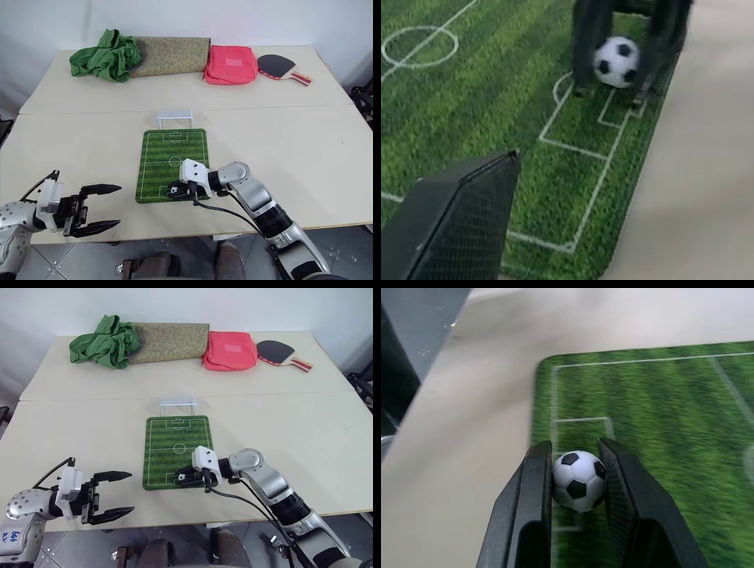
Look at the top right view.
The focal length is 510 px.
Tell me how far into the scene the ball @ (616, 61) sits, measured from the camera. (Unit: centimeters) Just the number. 21.1
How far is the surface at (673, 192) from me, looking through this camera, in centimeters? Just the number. 18.8
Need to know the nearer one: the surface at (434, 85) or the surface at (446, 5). surface at (434, 85)
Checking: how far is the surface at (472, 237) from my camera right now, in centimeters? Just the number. 8.1
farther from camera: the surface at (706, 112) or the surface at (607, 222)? surface at (706, 112)
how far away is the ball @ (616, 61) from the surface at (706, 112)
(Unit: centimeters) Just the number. 5.1
